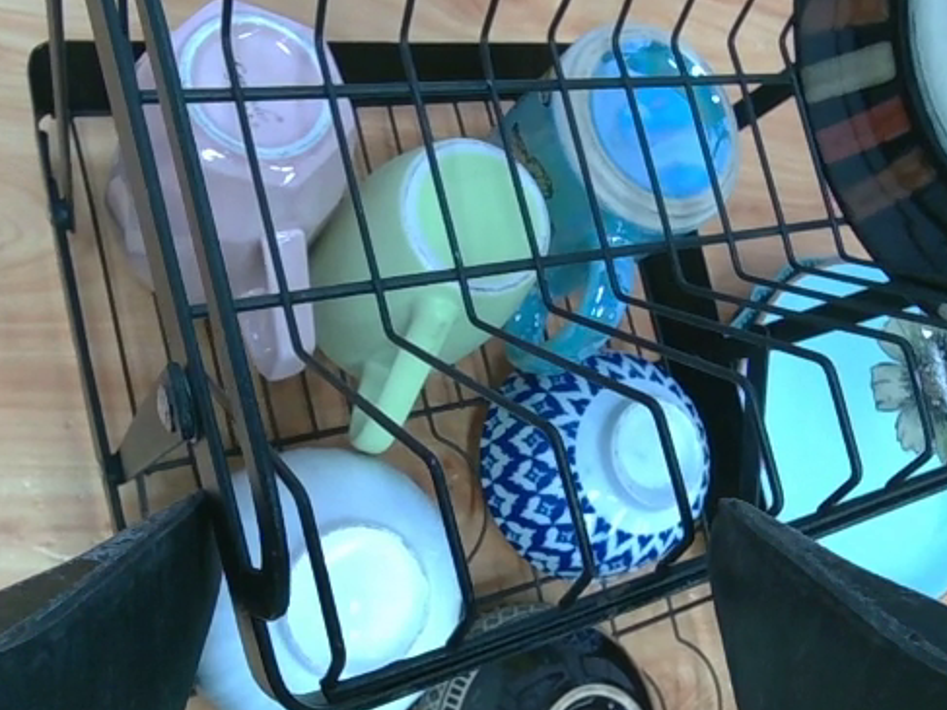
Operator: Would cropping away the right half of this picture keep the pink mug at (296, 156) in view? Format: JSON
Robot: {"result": "yes"}
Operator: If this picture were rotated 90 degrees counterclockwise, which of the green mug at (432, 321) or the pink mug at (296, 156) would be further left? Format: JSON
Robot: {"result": "the pink mug"}
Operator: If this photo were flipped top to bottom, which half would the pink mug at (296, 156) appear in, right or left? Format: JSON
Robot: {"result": "left"}
